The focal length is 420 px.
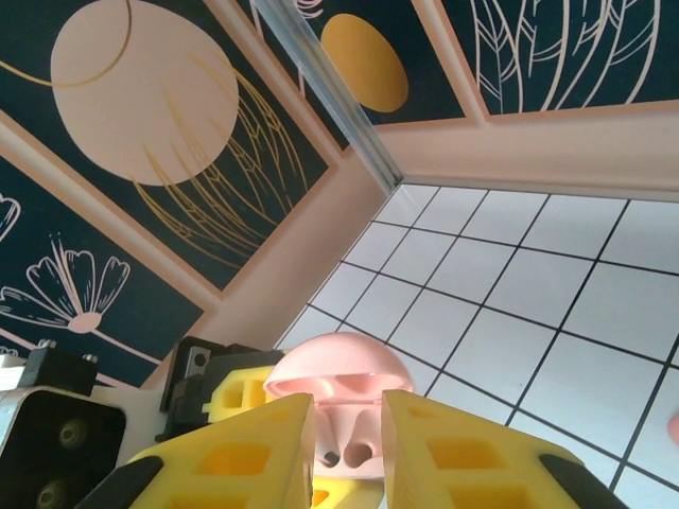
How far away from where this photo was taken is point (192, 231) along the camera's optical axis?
2.223 ft

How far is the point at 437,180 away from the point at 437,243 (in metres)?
0.168

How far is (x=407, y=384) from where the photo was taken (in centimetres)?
11.9

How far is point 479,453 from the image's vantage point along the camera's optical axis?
69mm

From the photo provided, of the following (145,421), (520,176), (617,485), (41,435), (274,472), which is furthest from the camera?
(520,176)

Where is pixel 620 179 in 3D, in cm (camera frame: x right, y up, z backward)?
(36.5, 10.3, -53.9)

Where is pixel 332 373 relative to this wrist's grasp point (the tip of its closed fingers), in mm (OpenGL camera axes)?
(-4, 2, -26)

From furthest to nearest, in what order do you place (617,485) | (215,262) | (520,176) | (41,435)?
(215,262) > (520,176) > (617,485) > (41,435)

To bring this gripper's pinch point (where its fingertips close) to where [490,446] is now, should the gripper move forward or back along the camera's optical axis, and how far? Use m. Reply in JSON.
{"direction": "back", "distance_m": 0.026}

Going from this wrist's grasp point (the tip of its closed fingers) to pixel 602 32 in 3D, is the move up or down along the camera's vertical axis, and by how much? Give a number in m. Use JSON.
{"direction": "up", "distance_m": 0.264}

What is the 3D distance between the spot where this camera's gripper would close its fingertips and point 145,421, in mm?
116

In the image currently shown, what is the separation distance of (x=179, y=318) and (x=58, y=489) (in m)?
0.591

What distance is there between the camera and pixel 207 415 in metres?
0.159

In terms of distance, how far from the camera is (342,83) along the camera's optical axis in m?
0.751

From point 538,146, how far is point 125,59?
0.590 meters

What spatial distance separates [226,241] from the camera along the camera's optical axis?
715 mm

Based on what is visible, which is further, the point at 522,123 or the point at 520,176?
the point at 520,176

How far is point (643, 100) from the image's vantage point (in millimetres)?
448

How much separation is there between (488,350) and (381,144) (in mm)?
483

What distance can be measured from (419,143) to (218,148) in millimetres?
352

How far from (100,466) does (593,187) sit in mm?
618

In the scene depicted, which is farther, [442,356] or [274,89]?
[274,89]

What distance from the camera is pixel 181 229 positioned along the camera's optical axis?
0.667m

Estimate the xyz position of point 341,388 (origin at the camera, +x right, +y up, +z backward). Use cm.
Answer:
(0.1, -3.9, -12.7)

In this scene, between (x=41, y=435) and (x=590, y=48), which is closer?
(x=41, y=435)

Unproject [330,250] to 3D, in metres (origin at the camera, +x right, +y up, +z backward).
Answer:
(-0.017, 0.016, -0.821)

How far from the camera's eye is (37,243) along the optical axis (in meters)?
0.557
